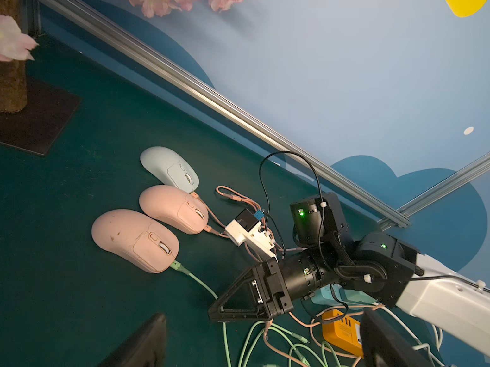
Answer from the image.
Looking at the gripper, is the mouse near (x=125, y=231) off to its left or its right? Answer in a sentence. Relative to my fingers, the mouse near (x=125, y=231) is on my left.
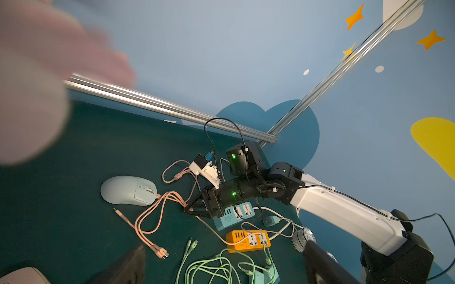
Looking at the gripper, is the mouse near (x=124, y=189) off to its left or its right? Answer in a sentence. Relative to my fingers, the mouse near (x=124, y=189) is on my left.
